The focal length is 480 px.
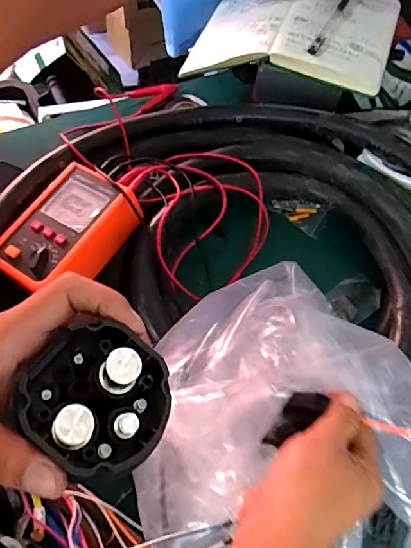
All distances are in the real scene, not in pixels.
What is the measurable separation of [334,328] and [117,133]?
387 mm

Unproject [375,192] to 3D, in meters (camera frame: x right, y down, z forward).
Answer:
(0.208, -0.100, 0.589)

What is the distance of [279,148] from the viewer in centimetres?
63.7

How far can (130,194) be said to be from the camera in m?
0.566

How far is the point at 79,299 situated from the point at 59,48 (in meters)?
1.181

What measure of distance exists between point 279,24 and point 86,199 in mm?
346

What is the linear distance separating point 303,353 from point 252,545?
17.6 centimetres

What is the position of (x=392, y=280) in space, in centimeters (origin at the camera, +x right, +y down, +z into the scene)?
(22.1, 0.7, 57.5)

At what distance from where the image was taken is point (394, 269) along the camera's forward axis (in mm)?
577

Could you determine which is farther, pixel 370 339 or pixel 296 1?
pixel 296 1

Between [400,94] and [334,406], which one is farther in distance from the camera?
[400,94]

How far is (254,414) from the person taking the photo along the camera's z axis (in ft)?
1.326

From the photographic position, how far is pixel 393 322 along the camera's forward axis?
55.0 centimetres

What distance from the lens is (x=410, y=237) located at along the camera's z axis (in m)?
0.571

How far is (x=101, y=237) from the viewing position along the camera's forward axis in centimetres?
55.4

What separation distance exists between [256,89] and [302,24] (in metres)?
0.103

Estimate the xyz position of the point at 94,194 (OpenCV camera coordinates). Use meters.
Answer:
(-0.130, -0.093, 0.564)

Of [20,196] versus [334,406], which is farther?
[20,196]

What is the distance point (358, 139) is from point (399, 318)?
0.833ft

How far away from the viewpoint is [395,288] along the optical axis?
0.568m

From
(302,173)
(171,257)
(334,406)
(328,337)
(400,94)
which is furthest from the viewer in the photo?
(400,94)

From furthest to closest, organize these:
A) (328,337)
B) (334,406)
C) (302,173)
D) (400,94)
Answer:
(400,94) → (302,173) → (328,337) → (334,406)

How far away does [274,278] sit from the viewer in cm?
54.4
